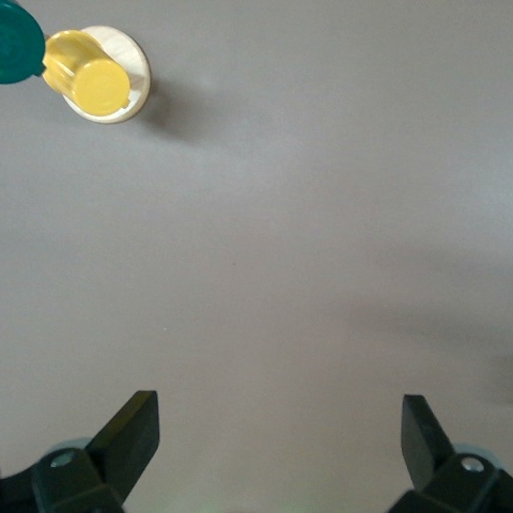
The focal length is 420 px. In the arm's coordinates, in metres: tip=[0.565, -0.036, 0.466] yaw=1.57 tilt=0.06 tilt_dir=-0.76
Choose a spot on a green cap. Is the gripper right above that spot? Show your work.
Green cap: pixel (2, 37)
Where the gripper would land: (312, 262)
Gap right in the picture ~ -0.241 m
Gap up in the picture ~ 0.227 m
Picture right, in the arm's axes = (cos(yaw), sin(yaw)) = (cos(1.57), sin(1.57)) = (0.001, 1.000)
Picture up, in the arm's axes = (-sin(yaw), cos(yaw)) = (-1.000, 0.001)
Move = gap right * picture right + gap up * picture up = -0.241 * (0.001, 1.000) + 0.227 * (-1.000, 0.001) = (-0.227, -0.241) m
New position = tip + move = (0.565, -0.036) + (-0.227, -0.241) = (0.338, -0.277) m
Distance to move = sqrt((-0.227)**2 + (-0.241)**2) = 0.331 m
Lined up (within 0.02 m)? 0.331 >= 0.02, so no
